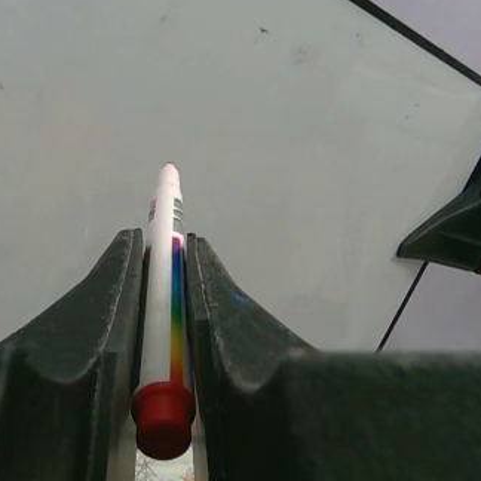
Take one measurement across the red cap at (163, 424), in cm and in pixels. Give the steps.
Physical span ≈ 1.1 cm
Opposite edges: (163, 382), (163, 459)
Apparent span = 459 − 382 = 77 px
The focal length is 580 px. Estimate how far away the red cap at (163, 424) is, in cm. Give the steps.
Distance from the camera = focal length × physical span ÷ apparent span = 580 × 1.1 ÷ 77 = 8.3 cm
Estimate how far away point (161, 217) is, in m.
0.16
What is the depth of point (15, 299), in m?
0.27
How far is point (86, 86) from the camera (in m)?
0.25
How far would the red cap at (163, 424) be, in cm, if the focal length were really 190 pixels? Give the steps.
Distance from the camera = focal length × physical span ÷ apparent span = 190 × 1.1 ÷ 77 = 2.7 cm
